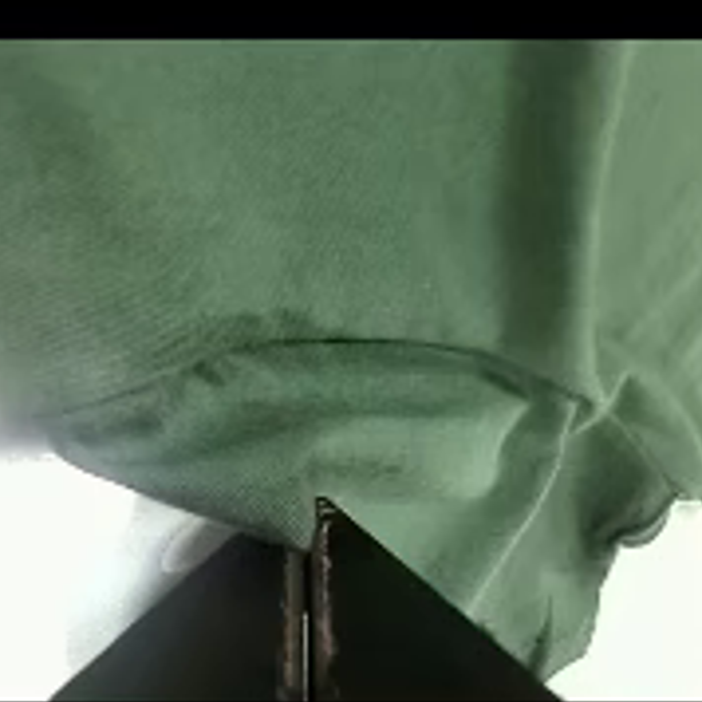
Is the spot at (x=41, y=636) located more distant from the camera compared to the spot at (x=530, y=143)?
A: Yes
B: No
B

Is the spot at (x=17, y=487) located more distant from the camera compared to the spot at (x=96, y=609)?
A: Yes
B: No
B

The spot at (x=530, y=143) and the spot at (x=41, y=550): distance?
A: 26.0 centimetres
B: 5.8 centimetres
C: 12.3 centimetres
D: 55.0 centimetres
C

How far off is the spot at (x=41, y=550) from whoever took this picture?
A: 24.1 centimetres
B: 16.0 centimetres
B

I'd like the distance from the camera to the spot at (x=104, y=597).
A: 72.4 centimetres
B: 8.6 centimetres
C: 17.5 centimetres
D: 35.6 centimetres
C

